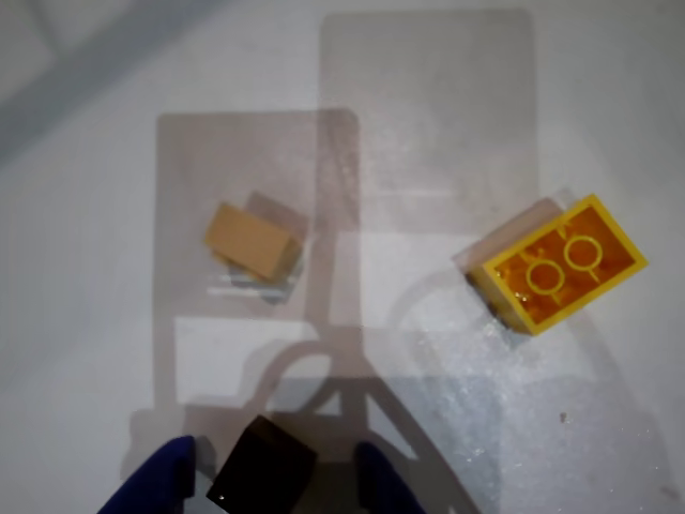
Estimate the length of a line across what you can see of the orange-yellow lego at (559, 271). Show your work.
Physical span ≈ 1.5 cm
Edge pixels: (534, 231), (582, 306)
Span in the image = √((582 − 534)² + (306 − 231)²) = 89 px
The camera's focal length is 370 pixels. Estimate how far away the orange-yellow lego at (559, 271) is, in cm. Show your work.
Depth = focal length × physical span / span in the image = 370 × 1.5 / 89 = 6.2 cm
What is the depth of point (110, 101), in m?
0.086
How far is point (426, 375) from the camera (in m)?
0.075
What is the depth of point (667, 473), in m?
0.070
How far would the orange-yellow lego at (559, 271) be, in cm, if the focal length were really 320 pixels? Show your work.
Depth = focal length × physical span / span in the image = 320 × 1.5 / 89 = 5.4 cm
